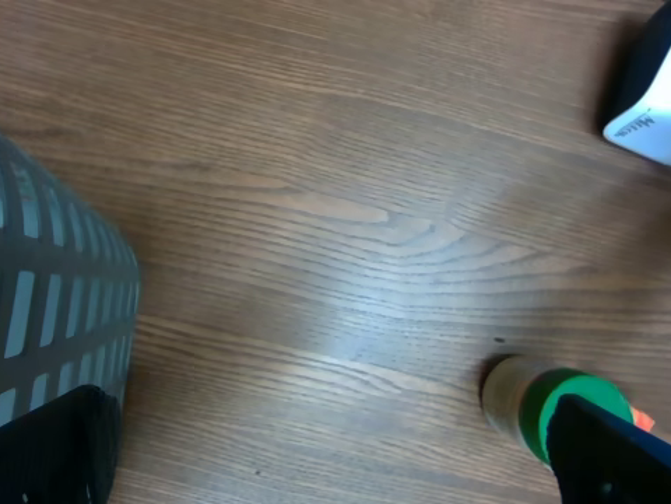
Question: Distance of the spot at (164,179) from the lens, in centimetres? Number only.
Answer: 35.0

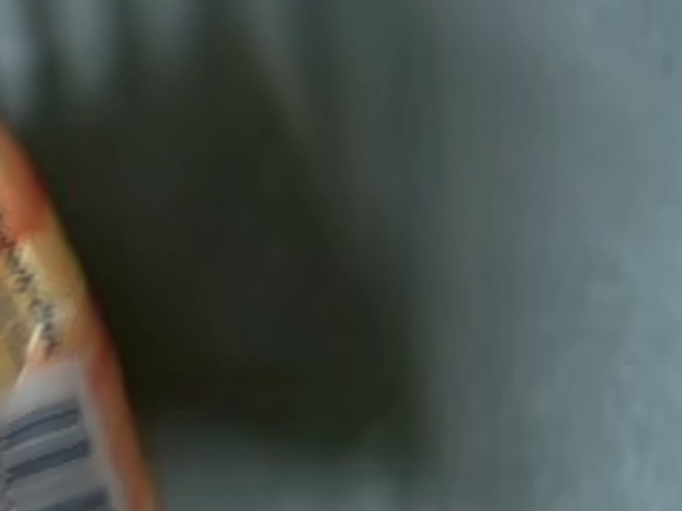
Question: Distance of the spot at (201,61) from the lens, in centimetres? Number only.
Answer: 14.4

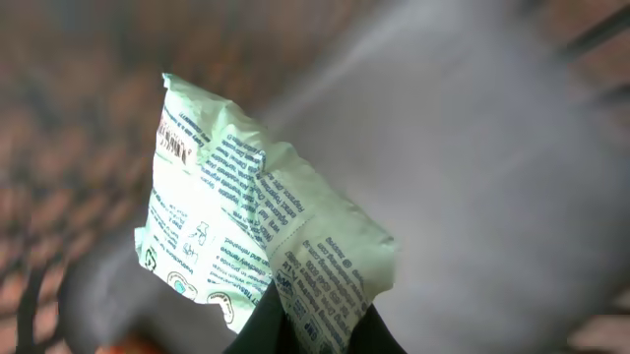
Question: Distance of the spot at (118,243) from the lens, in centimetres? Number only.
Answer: 21.7

